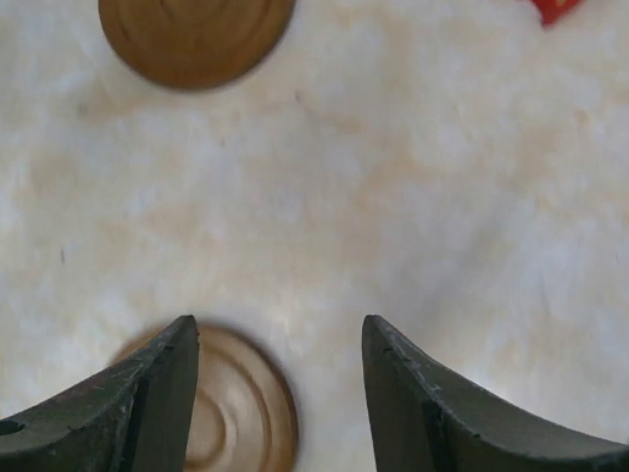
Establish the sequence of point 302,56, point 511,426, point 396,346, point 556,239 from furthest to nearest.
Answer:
point 302,56
point 556,239
point 396,346
point 511,426

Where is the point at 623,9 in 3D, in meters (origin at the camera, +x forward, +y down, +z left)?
(0.251, -0.105, -0.143)

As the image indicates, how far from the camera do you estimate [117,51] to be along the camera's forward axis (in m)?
0.28

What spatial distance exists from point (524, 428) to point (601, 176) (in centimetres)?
20.9

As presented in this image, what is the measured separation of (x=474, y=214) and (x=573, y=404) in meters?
0.10

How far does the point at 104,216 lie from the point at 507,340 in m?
0.22

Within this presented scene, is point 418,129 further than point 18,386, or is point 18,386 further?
point 18,386

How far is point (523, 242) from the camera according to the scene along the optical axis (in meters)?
0.25

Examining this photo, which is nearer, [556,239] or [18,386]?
[556,239]

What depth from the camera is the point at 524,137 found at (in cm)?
25.4

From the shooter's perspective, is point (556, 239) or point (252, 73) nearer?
point (556, 239)

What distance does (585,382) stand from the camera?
0.24m

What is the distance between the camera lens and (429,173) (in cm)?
26.0

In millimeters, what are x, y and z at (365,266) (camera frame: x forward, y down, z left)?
(261, 15, -24)

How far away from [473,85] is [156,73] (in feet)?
0.54

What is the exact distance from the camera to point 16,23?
0.31 m

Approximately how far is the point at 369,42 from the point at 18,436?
24.9 centimetres

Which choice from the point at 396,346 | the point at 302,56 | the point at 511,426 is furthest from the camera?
the point at 302,56

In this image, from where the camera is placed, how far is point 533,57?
0.26 meters

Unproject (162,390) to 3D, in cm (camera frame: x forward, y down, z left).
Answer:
(10.2, 3.1, 3.0)

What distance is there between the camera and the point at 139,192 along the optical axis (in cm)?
28.5

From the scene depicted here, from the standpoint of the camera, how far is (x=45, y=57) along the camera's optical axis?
0.30 metres

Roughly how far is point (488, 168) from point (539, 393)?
0.351ft
